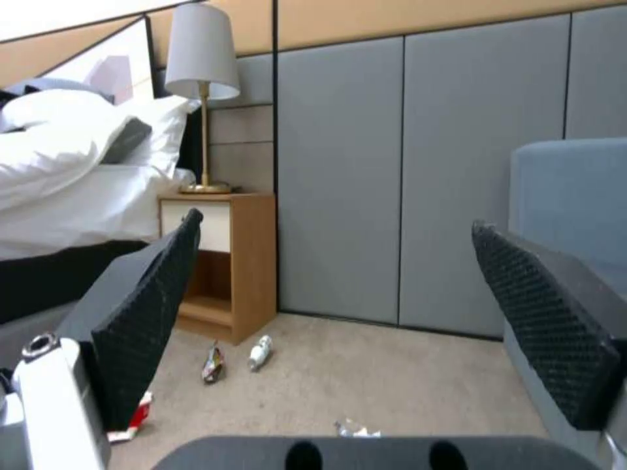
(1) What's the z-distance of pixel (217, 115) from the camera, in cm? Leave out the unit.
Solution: 155.4
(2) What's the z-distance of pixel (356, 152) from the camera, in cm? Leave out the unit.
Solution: 135.1
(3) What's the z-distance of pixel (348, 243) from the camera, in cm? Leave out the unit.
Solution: 139.6
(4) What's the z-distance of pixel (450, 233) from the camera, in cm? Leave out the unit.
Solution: 125.8
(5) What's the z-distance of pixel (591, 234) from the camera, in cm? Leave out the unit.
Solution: 96.4
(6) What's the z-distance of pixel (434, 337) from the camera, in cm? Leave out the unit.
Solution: 127.9
